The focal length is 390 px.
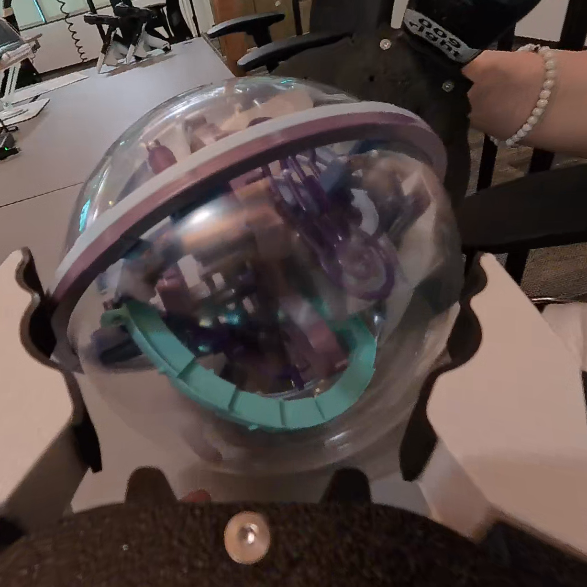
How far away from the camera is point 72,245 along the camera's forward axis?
4.00 inches

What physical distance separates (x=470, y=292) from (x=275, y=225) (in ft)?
0.183

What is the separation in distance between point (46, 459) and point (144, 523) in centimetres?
2.2

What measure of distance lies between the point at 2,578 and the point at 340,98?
0.440 feet

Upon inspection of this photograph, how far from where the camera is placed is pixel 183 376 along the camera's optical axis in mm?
102

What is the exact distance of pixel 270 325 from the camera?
4.18 inches

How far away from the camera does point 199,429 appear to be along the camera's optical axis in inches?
4.78

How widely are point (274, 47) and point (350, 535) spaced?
2.844 ft

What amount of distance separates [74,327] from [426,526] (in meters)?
0.098

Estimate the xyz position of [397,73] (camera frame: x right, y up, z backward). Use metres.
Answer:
(0.054, 0.120, -0.209)

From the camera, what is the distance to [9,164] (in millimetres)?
640

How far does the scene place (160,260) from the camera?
9.5 centimetres

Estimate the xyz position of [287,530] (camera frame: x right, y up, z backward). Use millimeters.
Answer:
(-1, -31, -53)

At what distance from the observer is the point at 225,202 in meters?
0.094

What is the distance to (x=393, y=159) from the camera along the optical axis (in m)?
0.113

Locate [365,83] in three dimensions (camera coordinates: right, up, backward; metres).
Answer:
(0.038, 0.115, -0.208)

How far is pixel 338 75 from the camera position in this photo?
0.209 meters

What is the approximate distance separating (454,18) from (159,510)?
20.0 cm
